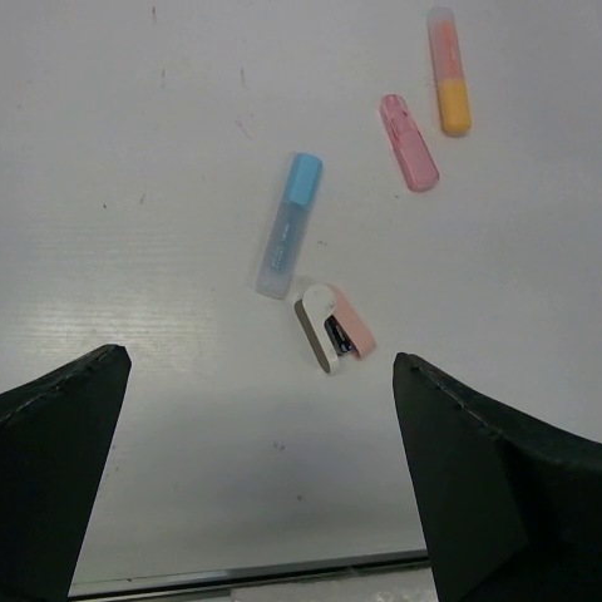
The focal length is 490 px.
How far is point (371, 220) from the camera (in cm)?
40.2
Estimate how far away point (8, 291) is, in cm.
34.4
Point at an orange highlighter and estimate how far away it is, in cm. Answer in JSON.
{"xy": [448, 72], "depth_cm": 41.8}
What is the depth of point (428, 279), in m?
0.403
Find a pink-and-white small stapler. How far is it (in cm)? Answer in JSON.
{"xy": [336, 332], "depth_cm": 36.1}
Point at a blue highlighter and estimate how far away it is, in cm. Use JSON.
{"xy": [286, 235], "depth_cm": 37.5}
